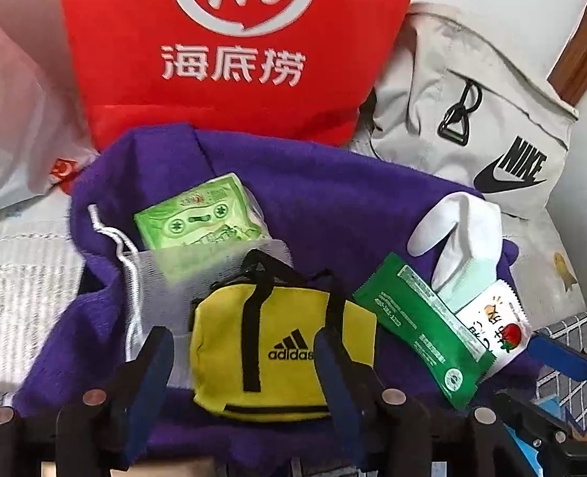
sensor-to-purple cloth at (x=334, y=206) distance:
26 cm
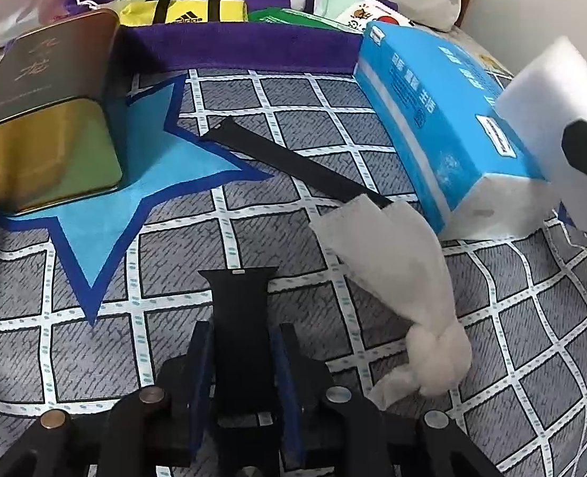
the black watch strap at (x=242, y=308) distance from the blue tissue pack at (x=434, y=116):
13 cm
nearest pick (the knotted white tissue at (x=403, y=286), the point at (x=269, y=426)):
The point at (x=269, y=426)
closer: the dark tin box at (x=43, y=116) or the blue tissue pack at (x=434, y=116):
The dark tin box
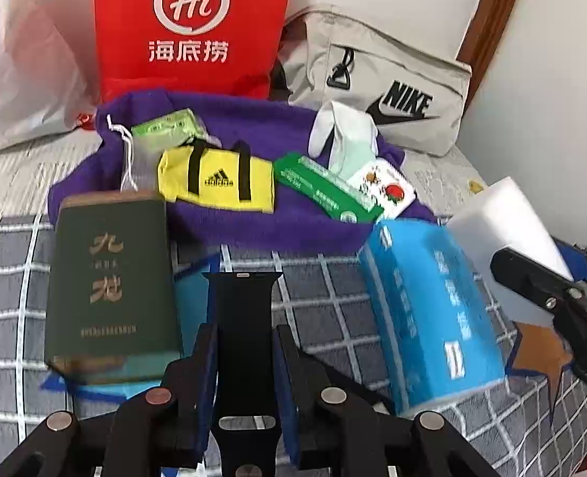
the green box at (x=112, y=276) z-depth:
16 cm
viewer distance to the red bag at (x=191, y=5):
29 cm
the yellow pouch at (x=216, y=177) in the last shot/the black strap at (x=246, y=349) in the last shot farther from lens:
The yellow pouch
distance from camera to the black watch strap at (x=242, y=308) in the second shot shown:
12 cm
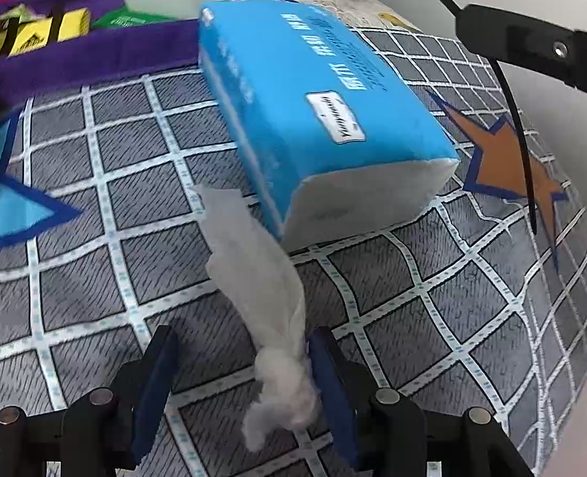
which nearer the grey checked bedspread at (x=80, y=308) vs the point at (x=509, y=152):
The grey checked bedspread at (x=80, y=308)
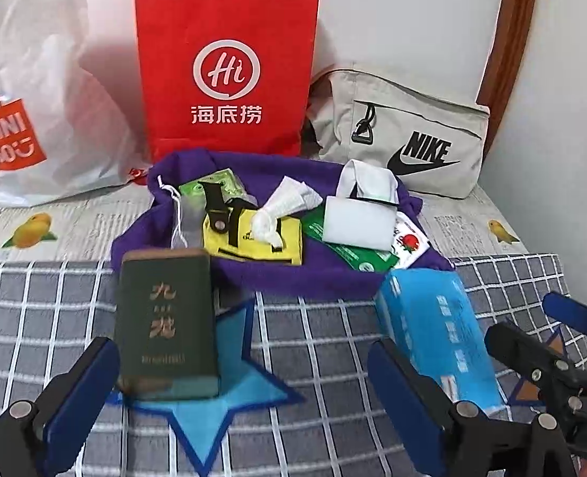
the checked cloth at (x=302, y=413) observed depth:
25 cm
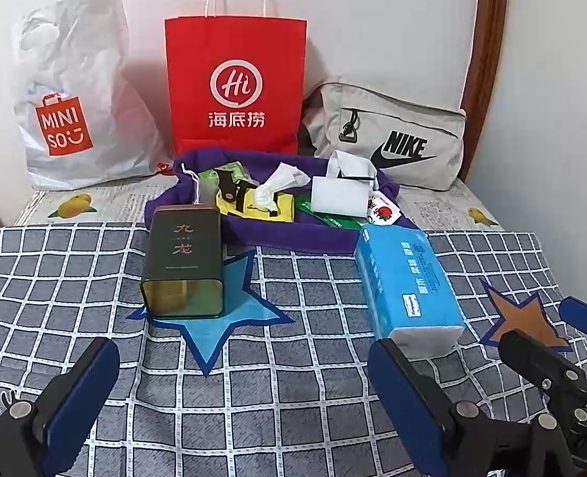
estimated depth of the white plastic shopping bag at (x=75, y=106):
36 cm
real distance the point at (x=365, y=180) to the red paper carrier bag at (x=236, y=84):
26 cm
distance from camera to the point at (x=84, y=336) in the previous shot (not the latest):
24 cm
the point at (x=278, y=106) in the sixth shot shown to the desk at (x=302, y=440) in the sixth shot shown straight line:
49 cm
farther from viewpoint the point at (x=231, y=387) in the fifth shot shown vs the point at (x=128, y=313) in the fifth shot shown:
The point at (x=231, y=387) in the fifth shot shown
